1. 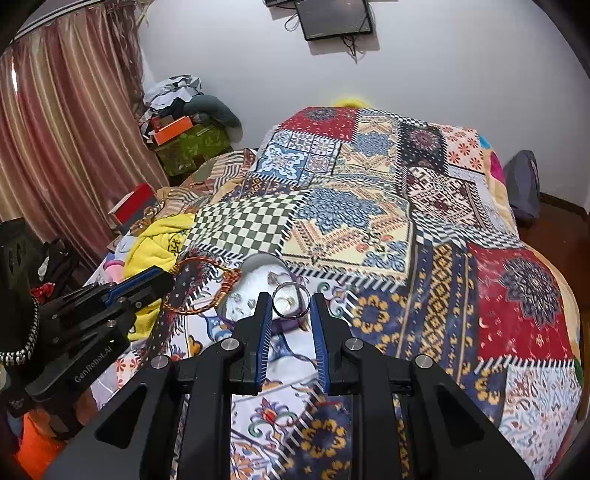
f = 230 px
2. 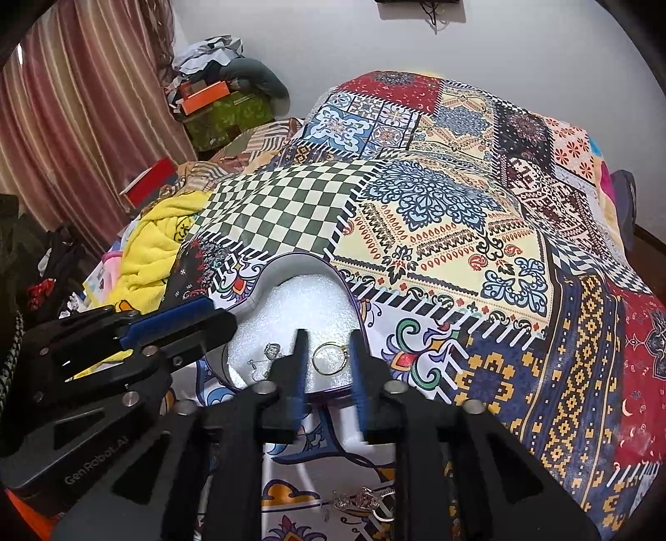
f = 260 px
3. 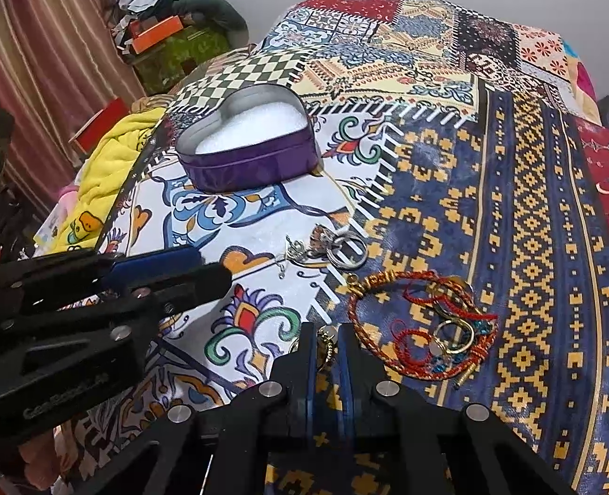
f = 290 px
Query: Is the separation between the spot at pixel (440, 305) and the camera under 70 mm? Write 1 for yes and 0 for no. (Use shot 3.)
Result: 0
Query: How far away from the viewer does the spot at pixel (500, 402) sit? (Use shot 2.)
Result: Looks like 116 mm.
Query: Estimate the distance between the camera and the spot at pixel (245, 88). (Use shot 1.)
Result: Around 1367 mm.
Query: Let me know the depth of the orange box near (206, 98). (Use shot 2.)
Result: 1076 mm, roughly.
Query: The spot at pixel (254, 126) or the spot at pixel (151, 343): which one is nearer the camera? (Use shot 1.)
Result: It's the spot at pixel (151, 343).
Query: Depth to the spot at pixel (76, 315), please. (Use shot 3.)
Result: 77 mm from the camera.
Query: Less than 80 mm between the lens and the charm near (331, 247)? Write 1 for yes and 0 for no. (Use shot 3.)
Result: 0
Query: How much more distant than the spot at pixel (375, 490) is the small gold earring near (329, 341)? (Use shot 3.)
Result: That's about 49 mm.
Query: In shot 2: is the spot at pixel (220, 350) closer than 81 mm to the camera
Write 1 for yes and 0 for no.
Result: 0
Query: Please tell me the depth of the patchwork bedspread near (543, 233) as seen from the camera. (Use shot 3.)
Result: Roughly 125 mm from the viewpoint.
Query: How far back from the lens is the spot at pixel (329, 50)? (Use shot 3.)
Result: Its depth is about 262 mm.
